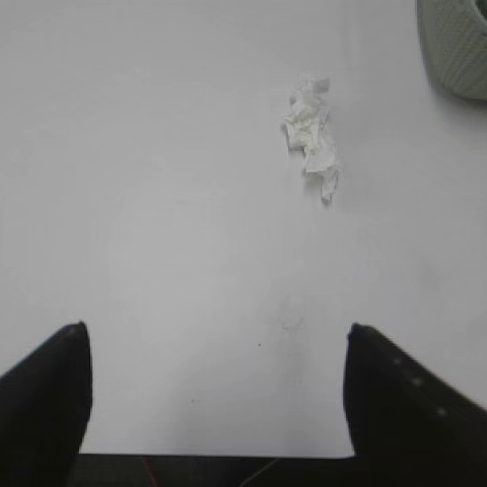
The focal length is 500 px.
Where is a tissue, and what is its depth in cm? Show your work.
Position in the image: (305, 124)
Endpoints: (288, 144), (332, 138)
Size in the image = √((332 − 288)² + (144 − 138)²) = 44 px
Actual size ≈ 3.3 cm
Distance from the camera = focal length × actual size ÷ size in the image = 500 × 3.3 ÷ 44 = 37.5 cm
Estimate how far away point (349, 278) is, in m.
0.373
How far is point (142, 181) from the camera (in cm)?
39.6
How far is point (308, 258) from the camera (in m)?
0.377
